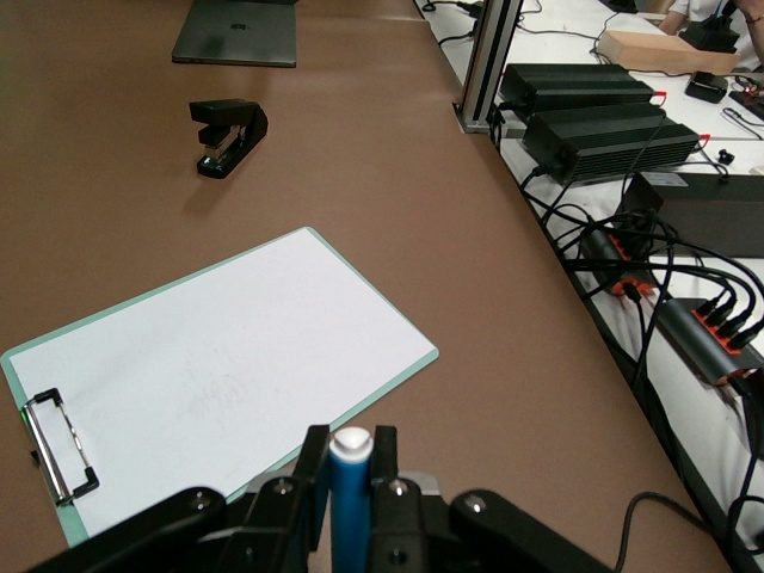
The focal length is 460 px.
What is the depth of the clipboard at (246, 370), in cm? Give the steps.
Physical size ≈ 30.2 cm
Edge pixels: (50, 452), (395, 309)
Size in the image = √((395 - 50)² + (452 - 309)²) = 373 px
Distance from the camera = focal length × physical size / size in the image = 460 × 30.2 / 373 = 37.2 cm
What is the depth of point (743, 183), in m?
0.575
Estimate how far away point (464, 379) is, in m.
0.421
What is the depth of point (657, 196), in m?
0.539
